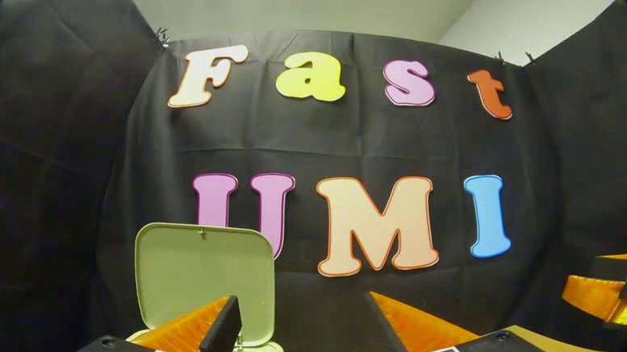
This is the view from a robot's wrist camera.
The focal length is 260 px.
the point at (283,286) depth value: 25.2 in
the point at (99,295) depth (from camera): 21.2 in
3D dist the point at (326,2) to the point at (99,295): 104.2 in
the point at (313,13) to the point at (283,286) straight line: 94.3 in
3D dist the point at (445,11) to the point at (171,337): 107.9 in
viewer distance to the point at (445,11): 66.6 in
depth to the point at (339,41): 34.2 in
